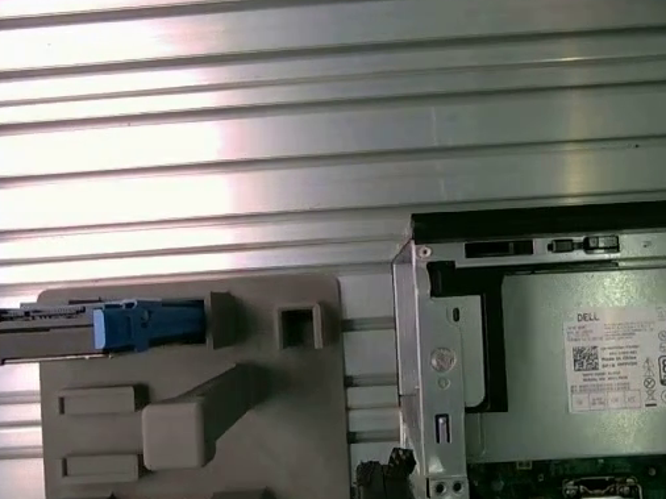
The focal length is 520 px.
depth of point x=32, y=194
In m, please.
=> 0.393 m
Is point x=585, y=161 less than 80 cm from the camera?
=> Yes
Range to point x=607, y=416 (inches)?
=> 7.9 in
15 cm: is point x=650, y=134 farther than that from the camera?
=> Yes
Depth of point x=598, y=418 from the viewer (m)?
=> 0.202 m
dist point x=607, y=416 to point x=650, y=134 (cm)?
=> 25.0 cm
